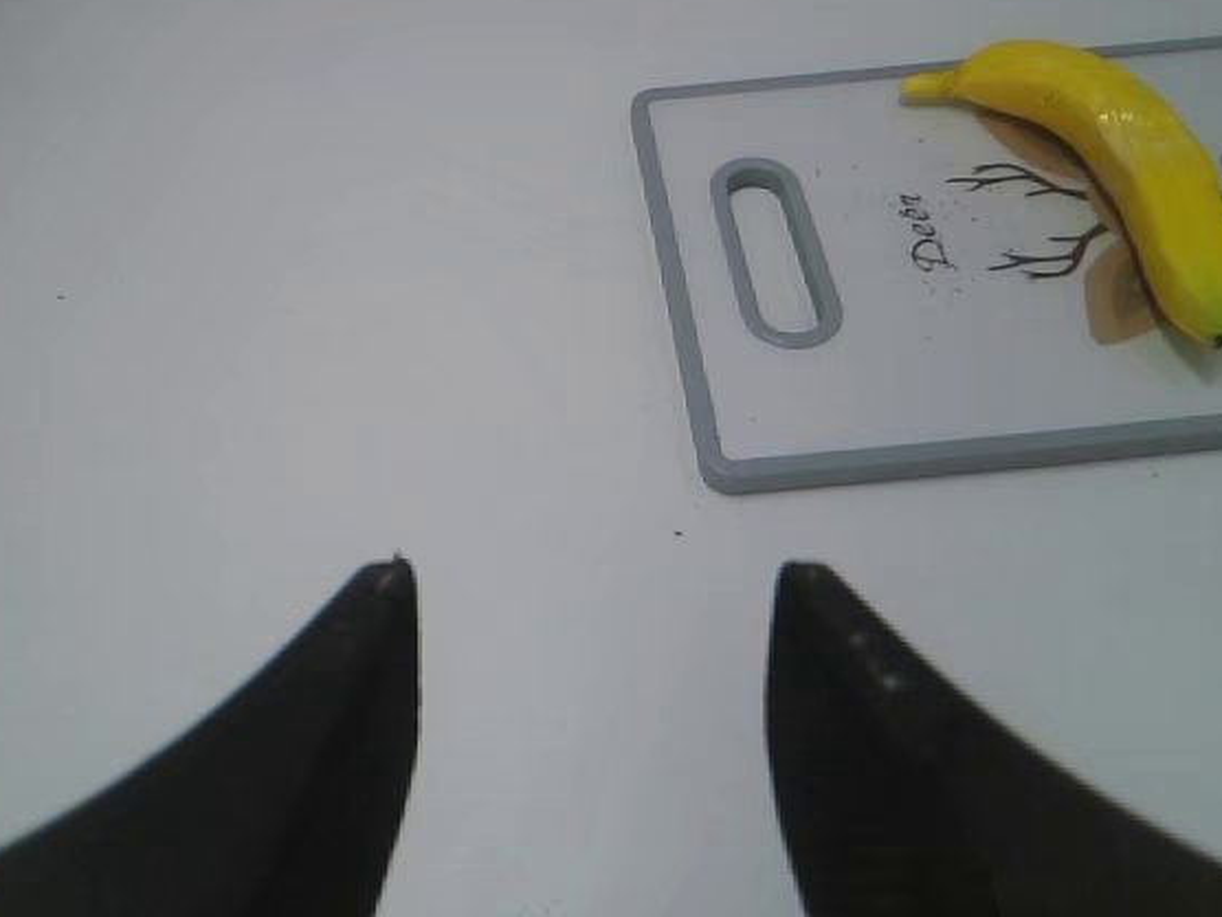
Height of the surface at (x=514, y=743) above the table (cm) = 0.0
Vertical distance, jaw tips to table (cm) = 22.0
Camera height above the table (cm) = 33.4
